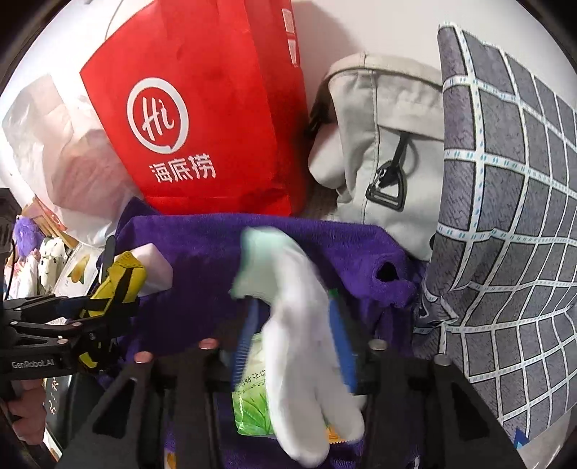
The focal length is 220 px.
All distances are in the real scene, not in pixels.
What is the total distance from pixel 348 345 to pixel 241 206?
184 mm

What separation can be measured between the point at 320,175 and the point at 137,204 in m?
0.267

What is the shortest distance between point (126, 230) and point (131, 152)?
4.47 inches

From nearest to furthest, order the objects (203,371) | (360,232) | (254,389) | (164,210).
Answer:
(203,371) < (254,389) < (360,232) < (164,210)

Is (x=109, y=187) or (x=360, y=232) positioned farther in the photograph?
(x=109, y=187)

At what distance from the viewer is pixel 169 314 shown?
0.641 ft

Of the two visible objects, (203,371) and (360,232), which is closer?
(203,371)

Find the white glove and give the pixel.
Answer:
[299,325]

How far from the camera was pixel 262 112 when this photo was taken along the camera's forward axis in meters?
0.147

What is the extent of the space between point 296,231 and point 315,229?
0.056 ft

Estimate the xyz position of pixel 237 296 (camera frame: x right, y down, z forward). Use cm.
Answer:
(-5.1, 4.7, 19.6)

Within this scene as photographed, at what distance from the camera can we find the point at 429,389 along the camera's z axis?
53mm

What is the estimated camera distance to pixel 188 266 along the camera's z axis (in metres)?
0.230

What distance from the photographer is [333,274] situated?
0.194 metres

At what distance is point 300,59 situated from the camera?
188 mm

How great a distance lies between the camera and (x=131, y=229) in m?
0.256

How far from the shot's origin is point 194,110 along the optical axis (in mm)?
148

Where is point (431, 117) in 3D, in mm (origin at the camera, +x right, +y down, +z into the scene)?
(95, -89, 113)
